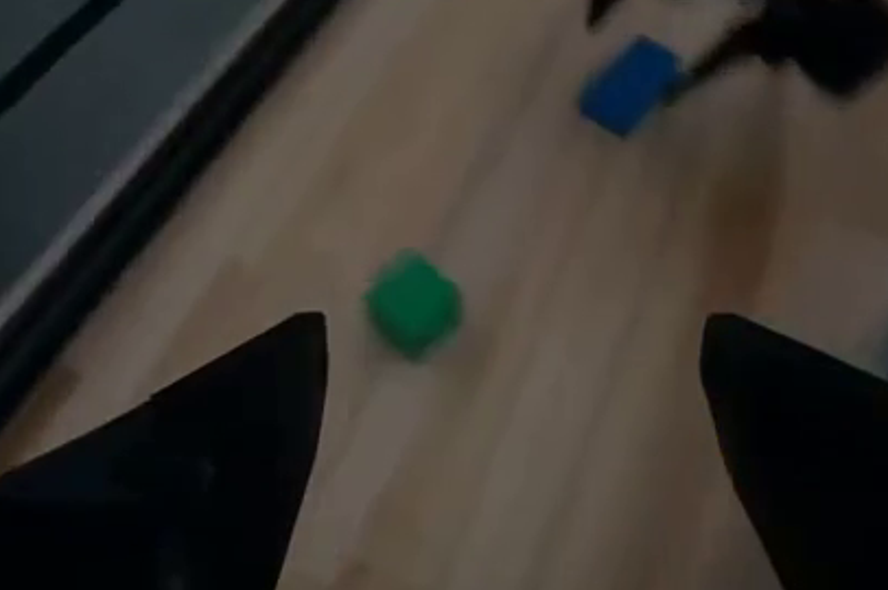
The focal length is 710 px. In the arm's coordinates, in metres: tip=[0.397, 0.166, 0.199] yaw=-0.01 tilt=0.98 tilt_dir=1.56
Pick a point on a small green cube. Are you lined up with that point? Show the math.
Small green cube: at (412, 298)
Where the gripper would land if it went straight down: (485, 579)
Gap right in the image ≈ -0.029 m
Gap up in the image ≈ 0.102 m
Image right, in the arm's axes = (cos(yaw), sin(yaw)) = (cos(-0.01), sin(-0.01)) = (1.000, -0.010)
Image up, in the arm's axes = (-sin(yaw), cos(yaw)) = (0.010, 1.000)
Move = gap right × image right + gap up × image up = -0.029 × (1.000, -0.010) + 0.102 × (0.010, 1.000) = (-0.028, 0.102) m
New position = tip + move = (0.397, 0.166) + (-0.028, 0.102) = (0.369, 0.268) m
Length of the move = √((-0.028)² + 0.102²) = 0.106 m
Lined up (within 0.02 m)? 0.106 ≥ 0.02, so no
